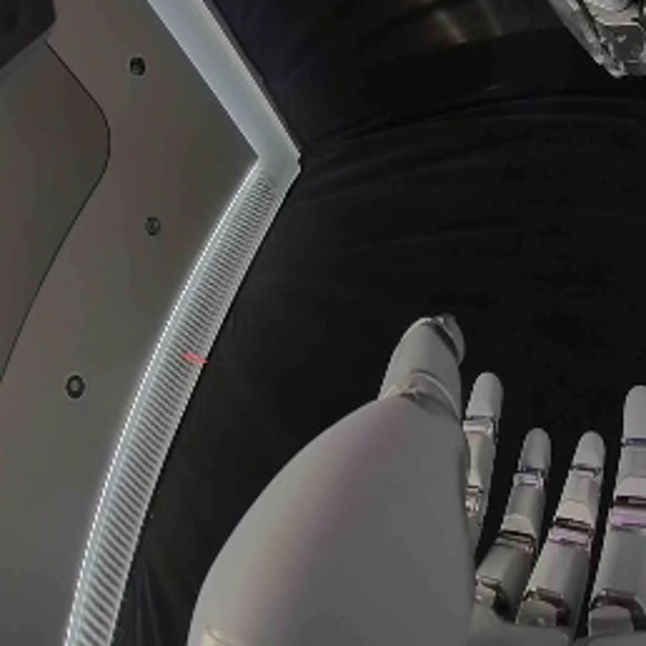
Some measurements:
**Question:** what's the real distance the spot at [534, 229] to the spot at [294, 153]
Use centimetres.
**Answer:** 121.2 centimetres

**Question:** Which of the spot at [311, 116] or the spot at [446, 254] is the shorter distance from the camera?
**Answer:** the spot at [446, 254]

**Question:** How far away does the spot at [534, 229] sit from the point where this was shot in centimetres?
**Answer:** 67.6 centimetres

